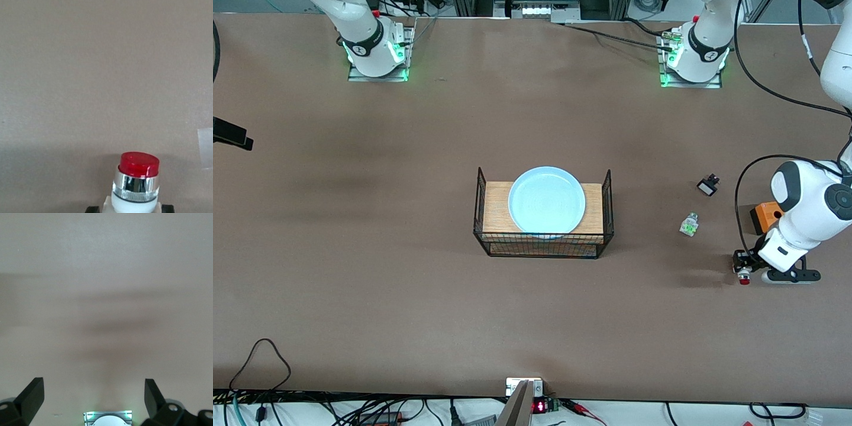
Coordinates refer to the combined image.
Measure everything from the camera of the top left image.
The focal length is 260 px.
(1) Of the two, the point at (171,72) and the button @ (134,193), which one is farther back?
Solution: Farther: the point at (171,72)
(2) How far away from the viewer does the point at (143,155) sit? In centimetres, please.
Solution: 15.5 cm from the camera.
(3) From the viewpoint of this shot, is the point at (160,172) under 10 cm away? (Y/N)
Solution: N
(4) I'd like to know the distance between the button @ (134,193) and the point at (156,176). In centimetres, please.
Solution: ~1.6 cm
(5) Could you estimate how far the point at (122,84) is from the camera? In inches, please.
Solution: The depth is 7.4 in.
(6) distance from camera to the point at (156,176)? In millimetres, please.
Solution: The point at (156,176) sits about 145 mm away.
